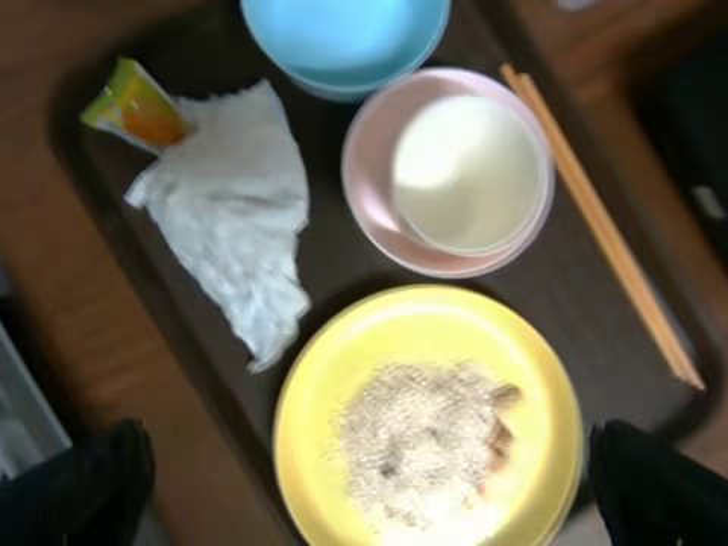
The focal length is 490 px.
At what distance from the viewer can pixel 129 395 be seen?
30.7 centimetres

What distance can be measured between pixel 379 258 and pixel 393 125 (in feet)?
0.277

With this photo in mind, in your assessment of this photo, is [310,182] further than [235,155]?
Yes

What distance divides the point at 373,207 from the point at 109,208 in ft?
0.559

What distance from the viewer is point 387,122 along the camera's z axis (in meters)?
0.280

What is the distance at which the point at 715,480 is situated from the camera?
70mm

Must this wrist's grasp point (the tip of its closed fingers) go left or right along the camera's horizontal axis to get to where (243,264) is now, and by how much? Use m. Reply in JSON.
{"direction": "left", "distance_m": 0.070}

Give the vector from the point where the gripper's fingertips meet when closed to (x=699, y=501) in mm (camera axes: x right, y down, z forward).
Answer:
(45, -4, -31)

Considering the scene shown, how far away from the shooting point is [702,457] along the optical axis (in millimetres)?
322

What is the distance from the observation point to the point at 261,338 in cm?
30.7

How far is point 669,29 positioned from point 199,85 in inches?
12.80

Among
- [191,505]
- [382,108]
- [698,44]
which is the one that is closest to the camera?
[382,108]

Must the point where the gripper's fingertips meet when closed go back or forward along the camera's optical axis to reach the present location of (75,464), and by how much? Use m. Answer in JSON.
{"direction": "back", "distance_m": 0.019}

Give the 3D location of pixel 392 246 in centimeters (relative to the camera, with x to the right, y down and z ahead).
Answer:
(1.6, -1.5, 27.4)

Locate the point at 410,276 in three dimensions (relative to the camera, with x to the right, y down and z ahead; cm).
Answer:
(3.0, 0.2, 31.9)

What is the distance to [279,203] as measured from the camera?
11.62 inches

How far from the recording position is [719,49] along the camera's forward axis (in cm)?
33.7

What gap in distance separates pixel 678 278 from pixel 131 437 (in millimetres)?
349

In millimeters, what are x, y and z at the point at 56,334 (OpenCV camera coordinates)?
(-192, 38, 307)

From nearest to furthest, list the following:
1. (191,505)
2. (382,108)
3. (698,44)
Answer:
(382,108) → (191,505) → (698,44)

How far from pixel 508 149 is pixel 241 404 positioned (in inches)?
8.76

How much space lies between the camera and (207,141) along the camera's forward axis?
286 millimetres

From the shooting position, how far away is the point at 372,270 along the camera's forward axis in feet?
1.046

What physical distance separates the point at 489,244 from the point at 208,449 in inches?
8.32

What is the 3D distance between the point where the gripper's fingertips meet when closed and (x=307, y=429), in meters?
0.224

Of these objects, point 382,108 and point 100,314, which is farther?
point 100,314

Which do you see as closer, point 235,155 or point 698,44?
point 235,155
